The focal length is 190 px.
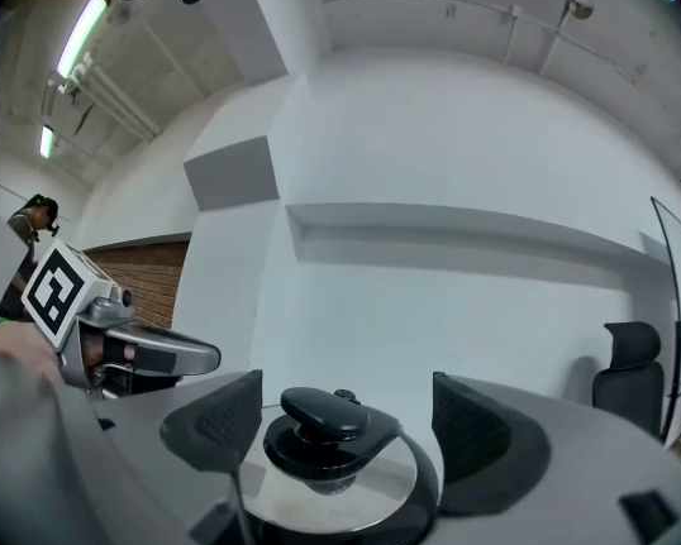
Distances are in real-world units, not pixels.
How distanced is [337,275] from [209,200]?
56.8 cm

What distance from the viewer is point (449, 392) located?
6.1 centimetres

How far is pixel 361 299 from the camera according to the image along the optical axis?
0.62 metres

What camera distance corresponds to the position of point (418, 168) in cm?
54.1

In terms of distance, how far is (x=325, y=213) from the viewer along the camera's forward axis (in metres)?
0.62

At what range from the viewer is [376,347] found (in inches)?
22.57

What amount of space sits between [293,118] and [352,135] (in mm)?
226

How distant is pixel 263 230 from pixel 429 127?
2.321 feet

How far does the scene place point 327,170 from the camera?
0.60 m

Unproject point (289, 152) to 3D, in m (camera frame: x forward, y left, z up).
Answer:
(0.588, 0.176, 0.413)

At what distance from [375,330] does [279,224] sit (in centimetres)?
45.4

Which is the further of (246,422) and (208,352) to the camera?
(208,352)

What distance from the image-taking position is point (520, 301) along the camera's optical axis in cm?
50.3

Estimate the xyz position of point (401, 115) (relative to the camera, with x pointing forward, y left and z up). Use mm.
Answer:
(626, -241, 631)

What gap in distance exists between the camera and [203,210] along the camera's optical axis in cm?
66.3

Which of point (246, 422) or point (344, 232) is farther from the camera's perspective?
point (344, 232)

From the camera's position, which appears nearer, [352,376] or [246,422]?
[246,422]
